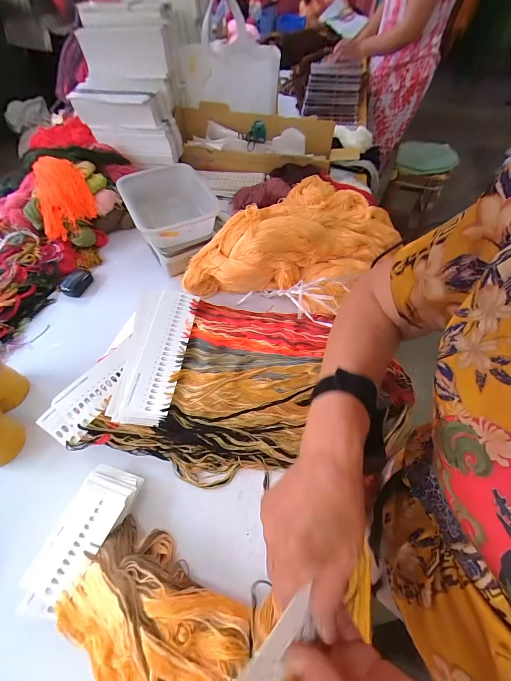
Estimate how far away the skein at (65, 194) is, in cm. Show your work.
Opposite edges: (45, 156), (66, 240)
True size ~ 22.2 cm
Size in the image = sqrt((66 - 45)**2 + (240 - 156)**2) = 87 px
Focal length ~ 300 px
Depth = focal length * true size / size in the image = 300 * 22.2 / 87 = 76.6 cm
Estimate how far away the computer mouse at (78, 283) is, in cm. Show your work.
Opposite edges: (87, 269), (65, 295)
True size ~ 8.4 cm
Size in the image = sqrt((87 - 65)**2 + (295 - 269)**2) = 34 px
Depth = focal length * true size / size in the image = 300 * 8.4 / 34 = 74.1 cm
